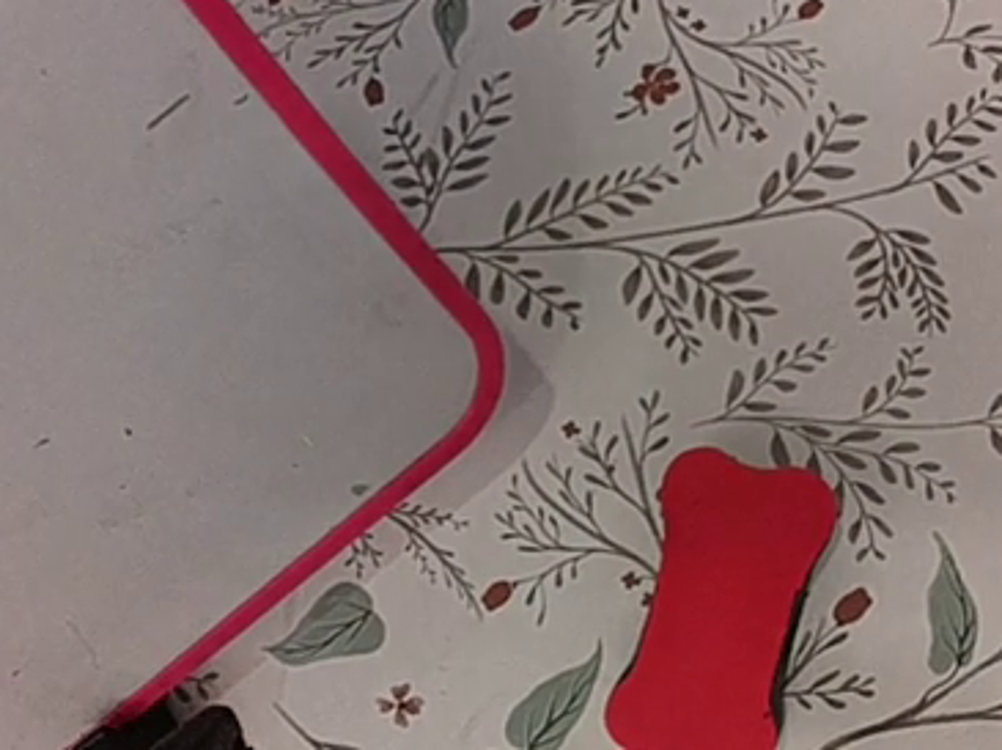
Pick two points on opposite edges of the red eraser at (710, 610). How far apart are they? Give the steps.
Actual size ≈ 3.1 cm
Edge pixels: (653, 596), (795, 631)
Size in pixels = √((795 − 653)² + (631 − 596)²) = 146 px
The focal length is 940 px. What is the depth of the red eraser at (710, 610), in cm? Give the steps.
Distance = focal length × actual size ÷ size in pixels = 940 × 3.1 ÷ 146 = 20.0 cm
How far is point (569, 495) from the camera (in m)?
0.223
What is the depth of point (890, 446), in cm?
21.7
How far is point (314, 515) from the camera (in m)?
0.198
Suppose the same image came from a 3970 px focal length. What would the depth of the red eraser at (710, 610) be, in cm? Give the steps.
Distance = focal length × actual size ÷ size in pixels = 3970 × 3.1 ÷ 146 = 84.3 cm
